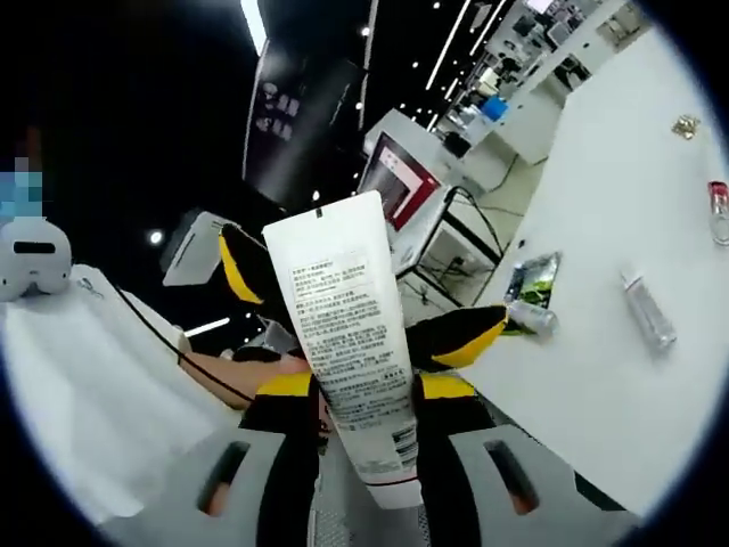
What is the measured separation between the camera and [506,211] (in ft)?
8.04

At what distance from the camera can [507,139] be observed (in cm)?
225.8

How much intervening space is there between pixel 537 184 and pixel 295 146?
2.55m

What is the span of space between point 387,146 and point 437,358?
0.62 meters

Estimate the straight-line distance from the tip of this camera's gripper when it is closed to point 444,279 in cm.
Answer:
245.0

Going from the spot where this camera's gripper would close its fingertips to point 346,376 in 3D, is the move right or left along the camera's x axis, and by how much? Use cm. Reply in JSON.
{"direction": "left", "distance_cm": 2.0}

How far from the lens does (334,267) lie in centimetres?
9.4

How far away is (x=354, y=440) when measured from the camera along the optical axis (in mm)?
103

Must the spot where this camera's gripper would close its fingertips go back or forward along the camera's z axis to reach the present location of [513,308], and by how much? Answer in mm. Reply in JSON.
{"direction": "forward", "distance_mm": 171}

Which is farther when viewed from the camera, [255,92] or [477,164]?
[477,164]

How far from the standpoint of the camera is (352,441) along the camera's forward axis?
103mm

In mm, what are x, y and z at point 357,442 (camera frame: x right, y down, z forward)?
(-5, 91, 103)

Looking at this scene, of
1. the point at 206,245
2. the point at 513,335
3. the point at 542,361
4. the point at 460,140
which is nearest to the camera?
the point at 542,361

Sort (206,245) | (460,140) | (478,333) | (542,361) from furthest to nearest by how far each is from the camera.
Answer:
1. (460,140)
2. (206,245)
3. (542,361)
4. (478,333)

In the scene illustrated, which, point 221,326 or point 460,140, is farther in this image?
point 221,326

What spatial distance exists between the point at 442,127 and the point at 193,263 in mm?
5195

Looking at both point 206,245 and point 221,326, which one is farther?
point 221,326

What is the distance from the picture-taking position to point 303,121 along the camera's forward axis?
0.59 meters

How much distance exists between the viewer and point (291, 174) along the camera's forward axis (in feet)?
2.49

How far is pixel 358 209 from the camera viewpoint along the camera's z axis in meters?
0.09

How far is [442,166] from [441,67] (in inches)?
105.23

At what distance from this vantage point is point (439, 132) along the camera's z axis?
4524 millimetres

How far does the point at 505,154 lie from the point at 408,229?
3.54 m

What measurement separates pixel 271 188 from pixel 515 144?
284.9cm

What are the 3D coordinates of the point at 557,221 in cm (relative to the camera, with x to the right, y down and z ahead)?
(36.3, -9.0, 34.5)

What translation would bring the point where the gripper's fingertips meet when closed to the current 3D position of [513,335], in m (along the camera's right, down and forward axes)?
(0.207, 0.044, 0.174)

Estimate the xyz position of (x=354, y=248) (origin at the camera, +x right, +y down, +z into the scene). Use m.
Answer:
(-0.005, -0.008, 0.094)
